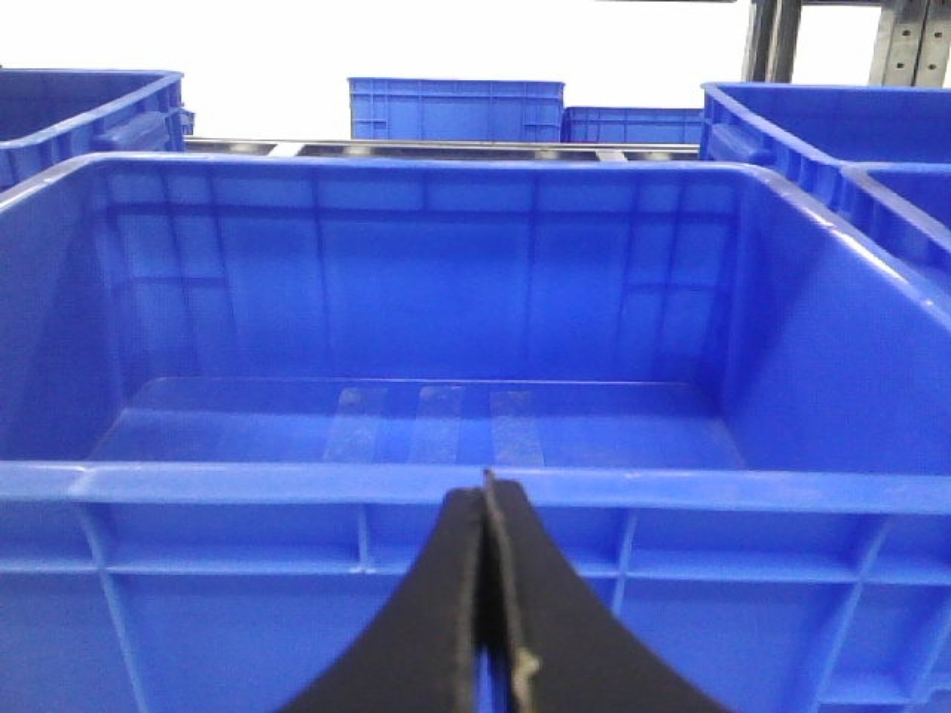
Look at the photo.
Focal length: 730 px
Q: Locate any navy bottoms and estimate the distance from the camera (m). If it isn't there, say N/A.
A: N/A
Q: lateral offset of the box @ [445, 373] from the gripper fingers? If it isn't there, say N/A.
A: Left 0.025 metres
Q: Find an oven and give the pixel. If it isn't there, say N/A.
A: N/A
